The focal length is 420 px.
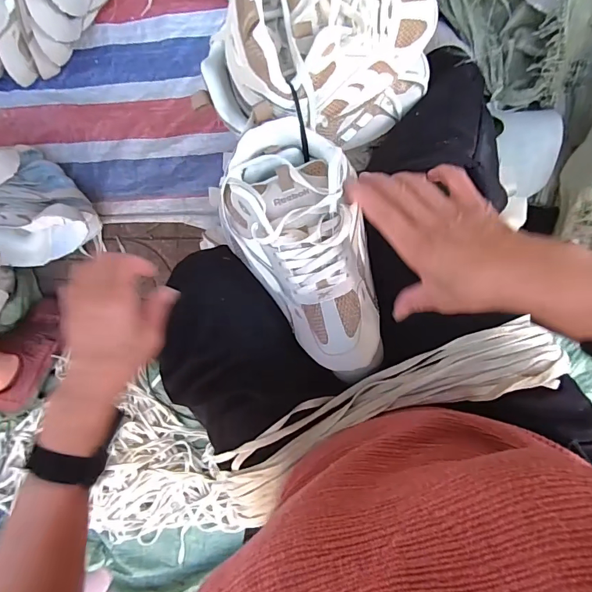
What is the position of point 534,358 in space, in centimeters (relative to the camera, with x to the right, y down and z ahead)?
(22.0, 6.0, 41.3)

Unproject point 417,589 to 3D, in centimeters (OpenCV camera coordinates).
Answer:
(5.5, 13.5, 19.5)

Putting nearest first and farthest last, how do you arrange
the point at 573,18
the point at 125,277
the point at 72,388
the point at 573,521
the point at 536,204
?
the point at 573,521 → the point at 72,388 → the point at 125,277 → the point at 573,18 → the point at 536,204

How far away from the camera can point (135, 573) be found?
819 mm

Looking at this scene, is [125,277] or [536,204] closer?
[125,277]

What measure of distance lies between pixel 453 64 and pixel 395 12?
178 millimetres

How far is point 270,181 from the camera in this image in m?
0.40

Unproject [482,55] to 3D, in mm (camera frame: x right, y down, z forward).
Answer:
(279, -366, 672)

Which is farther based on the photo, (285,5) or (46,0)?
(46,0)

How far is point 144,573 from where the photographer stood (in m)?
0.82

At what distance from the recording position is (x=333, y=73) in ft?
1.32

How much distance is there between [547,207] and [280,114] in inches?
22.38

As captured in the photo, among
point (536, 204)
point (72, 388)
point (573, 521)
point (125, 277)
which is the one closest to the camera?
point (573, 521)

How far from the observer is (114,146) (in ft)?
2.64

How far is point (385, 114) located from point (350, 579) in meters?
0.47

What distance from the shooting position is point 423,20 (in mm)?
455

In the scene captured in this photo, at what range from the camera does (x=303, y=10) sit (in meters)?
0.37

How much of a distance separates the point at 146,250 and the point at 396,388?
0.59 metres

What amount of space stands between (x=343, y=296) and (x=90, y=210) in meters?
0.58

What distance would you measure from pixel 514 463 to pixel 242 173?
33.1 cm

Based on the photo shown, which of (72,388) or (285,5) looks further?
(285,5)

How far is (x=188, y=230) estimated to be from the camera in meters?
0.82

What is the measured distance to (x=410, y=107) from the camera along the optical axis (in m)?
0.52
